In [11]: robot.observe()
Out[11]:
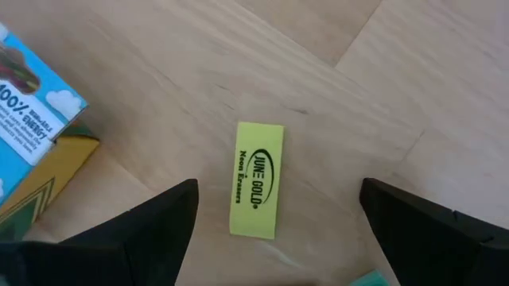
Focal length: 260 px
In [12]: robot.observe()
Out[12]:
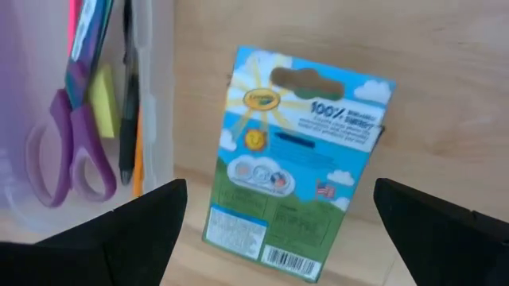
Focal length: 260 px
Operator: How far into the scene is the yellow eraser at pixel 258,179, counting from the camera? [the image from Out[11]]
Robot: 10.8 centimeters
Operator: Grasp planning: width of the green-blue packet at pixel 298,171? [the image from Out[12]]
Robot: 6.8 centimeters
